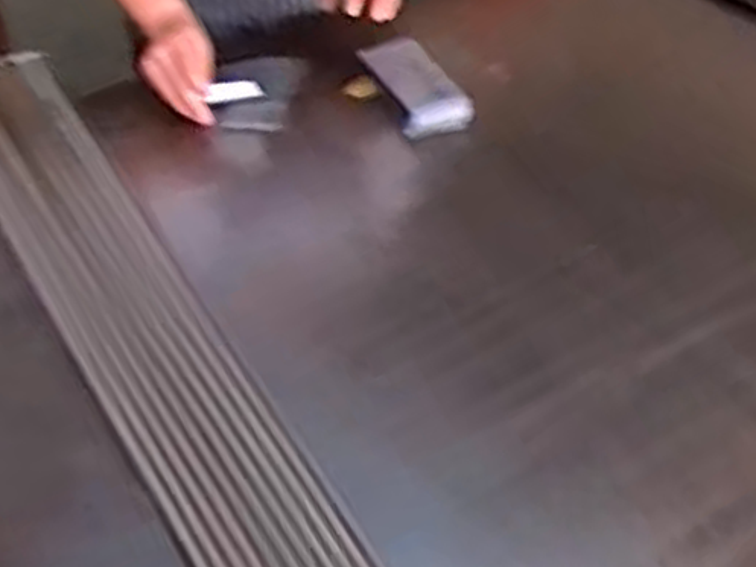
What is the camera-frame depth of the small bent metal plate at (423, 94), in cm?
129.5
